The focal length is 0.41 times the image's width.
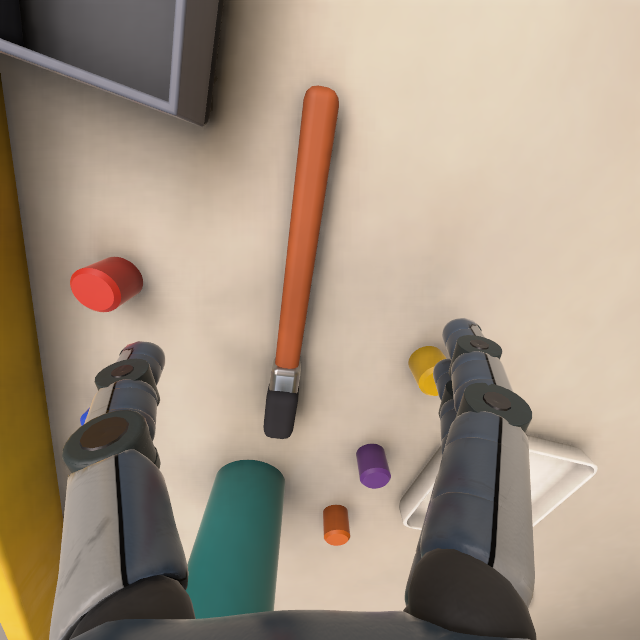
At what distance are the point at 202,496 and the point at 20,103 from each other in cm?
26.5

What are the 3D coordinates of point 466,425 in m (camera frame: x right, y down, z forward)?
(0.033, 0.024, 0.064)

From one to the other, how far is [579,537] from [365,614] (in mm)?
390

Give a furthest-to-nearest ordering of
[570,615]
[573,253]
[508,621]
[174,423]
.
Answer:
[570,615] > [174,423] > [573,253] > [508,621]

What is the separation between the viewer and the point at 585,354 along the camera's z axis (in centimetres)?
17.9

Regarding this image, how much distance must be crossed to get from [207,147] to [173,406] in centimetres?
15.7

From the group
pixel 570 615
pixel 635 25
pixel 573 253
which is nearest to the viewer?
pixel 635 25

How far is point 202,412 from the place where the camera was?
19.3cm

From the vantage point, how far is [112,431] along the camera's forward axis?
0.070 meters

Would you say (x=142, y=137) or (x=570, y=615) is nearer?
(x=142, y=137)

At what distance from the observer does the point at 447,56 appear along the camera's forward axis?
11.1cm

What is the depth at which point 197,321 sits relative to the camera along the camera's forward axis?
16.2 cm

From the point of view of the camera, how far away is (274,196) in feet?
0.436

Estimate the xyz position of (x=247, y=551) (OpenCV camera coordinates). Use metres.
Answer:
(-0.043, 0.136, 0.166)

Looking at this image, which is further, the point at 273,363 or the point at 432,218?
the point at 273,363

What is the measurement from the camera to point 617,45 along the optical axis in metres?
0.111

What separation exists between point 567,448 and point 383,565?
0.219 meters

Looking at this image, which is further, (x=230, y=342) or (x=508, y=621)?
(x=230, y=342)

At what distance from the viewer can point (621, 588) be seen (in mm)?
336

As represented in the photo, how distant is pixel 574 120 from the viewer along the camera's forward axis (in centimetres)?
12.2

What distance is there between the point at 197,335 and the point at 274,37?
141 millimetres

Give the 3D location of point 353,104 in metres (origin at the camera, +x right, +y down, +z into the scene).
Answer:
(0.014, -0.089, 0.118)

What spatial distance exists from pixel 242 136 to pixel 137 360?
101 millimetres
